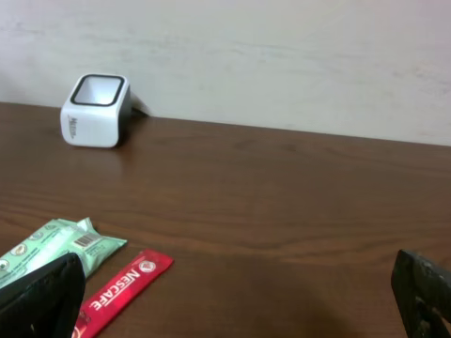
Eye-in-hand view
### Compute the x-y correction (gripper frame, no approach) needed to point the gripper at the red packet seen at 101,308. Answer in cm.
Left 10.8 centimeters / down 13.5 centimeters.

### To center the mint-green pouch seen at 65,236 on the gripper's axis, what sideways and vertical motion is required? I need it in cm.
Left 16.2 centimeters / down 11.0 centimeters.

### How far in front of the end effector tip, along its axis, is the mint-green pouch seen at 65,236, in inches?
6.5 inches.

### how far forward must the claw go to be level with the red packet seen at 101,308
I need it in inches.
4.1 inches.

